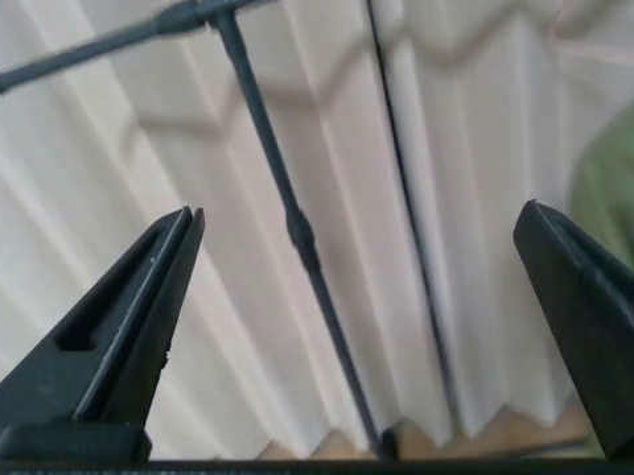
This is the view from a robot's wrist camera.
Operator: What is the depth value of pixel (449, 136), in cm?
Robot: 72 cm.
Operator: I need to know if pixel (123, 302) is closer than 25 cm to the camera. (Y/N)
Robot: Y.
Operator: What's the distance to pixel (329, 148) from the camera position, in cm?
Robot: 76 cm.
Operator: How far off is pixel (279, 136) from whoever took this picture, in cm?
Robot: 69 cm.
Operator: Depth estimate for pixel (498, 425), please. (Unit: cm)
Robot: 111 cm.
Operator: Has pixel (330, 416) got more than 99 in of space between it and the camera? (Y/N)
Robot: N.
